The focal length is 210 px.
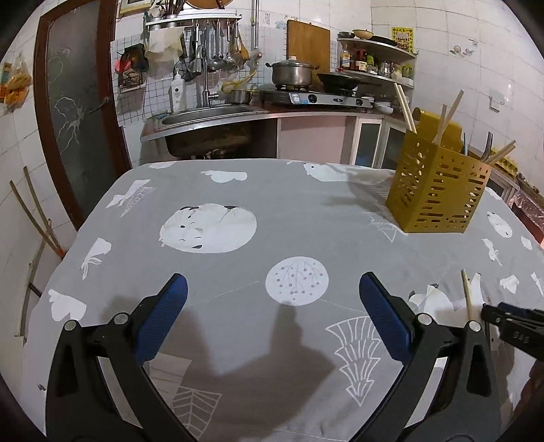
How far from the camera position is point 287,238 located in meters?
0.24

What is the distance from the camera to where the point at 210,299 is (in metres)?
0.17

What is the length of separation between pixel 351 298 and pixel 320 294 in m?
0.03

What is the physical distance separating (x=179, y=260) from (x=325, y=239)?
16.5 centimetres

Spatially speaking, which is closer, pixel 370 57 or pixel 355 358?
pixel 355 358

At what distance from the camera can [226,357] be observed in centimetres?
13.0

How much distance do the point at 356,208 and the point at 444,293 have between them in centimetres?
17.3

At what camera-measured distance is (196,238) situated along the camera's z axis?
9.04 inches

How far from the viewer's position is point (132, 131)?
1.04m

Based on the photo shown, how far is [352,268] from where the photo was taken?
0.672ft

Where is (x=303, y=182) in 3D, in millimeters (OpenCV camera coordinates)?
(52, -57, 340)

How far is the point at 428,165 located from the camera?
19.7 cm

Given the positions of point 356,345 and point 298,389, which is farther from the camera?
point 356,345

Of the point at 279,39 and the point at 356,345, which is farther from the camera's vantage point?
the point at 279,39

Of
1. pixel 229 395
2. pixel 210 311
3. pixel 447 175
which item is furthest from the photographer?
pixel 447 175

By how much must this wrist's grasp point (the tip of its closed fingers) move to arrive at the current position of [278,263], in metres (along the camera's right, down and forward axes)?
(0.007, 0.012, 0.078)

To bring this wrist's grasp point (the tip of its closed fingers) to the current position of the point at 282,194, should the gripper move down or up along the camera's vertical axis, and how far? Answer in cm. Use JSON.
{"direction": "up", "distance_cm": 6.8}

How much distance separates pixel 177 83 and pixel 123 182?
1.02 m

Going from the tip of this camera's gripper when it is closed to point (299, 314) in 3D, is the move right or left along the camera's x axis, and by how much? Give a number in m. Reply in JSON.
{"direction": "right", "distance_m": 0.024}

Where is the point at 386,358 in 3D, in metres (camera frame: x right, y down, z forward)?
(0.094, 0.117, 0.124)

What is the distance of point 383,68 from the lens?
4.234 ft

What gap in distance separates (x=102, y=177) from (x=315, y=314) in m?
1.57

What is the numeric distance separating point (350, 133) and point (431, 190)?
3.899 ft

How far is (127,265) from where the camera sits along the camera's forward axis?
0.19m

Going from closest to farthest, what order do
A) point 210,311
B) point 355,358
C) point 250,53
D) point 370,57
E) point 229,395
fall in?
point 229,395 → point 355,358 → point 210,311 → point 250,53 → point 370,57

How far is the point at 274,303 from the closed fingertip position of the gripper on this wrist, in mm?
58

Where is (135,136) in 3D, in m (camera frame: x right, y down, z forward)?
(-0.876, -0.514, 1.075)
